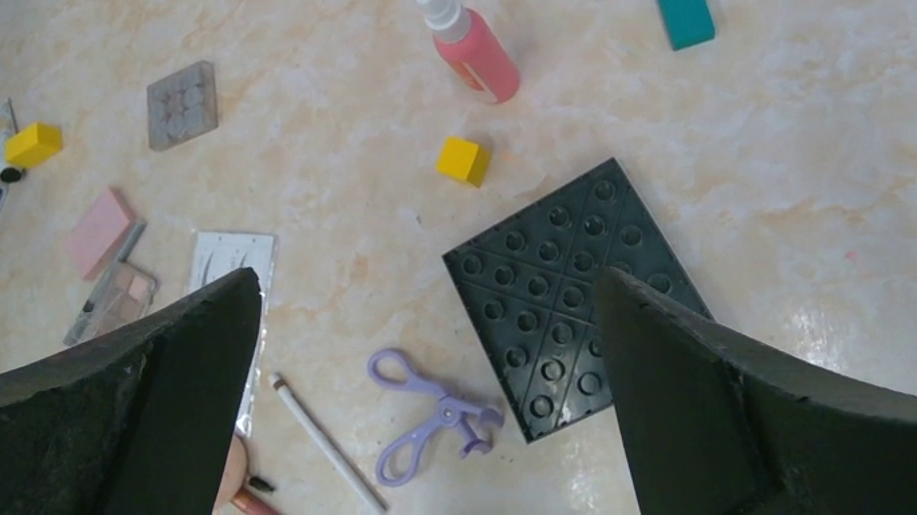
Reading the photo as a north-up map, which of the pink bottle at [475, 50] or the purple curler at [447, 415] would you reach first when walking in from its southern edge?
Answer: the purple curler
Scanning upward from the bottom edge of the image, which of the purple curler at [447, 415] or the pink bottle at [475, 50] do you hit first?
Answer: the purple curler
